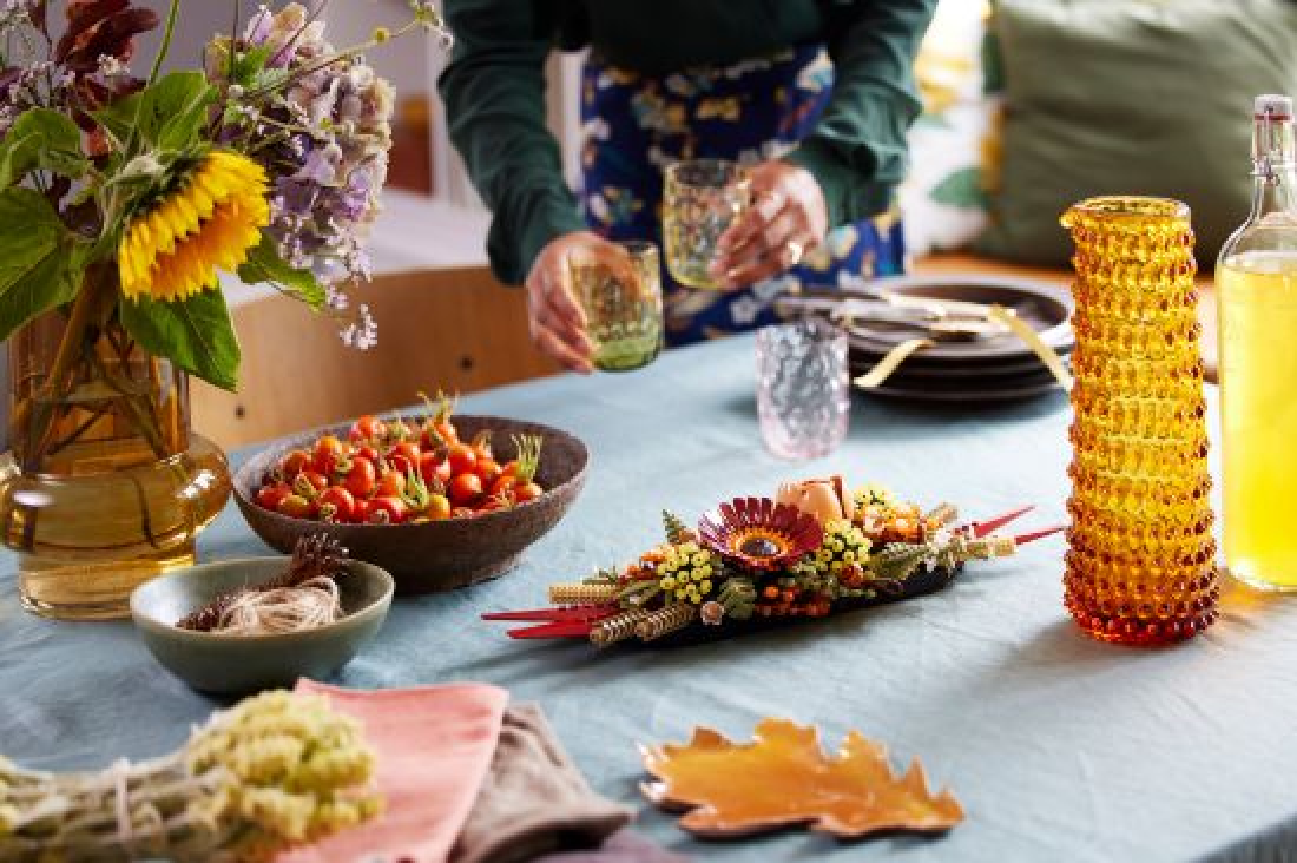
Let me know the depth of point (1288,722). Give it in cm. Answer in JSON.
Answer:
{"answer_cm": 173.7}
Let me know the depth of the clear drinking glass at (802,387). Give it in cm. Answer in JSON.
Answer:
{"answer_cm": 224.6}
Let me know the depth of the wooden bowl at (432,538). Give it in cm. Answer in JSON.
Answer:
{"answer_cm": 192.7}
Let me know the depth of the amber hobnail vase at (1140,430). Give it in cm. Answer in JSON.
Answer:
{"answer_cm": 184.3}
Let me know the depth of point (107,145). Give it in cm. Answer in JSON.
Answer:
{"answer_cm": 189.2}
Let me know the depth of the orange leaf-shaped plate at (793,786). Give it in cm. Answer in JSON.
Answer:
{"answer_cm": 165.5}
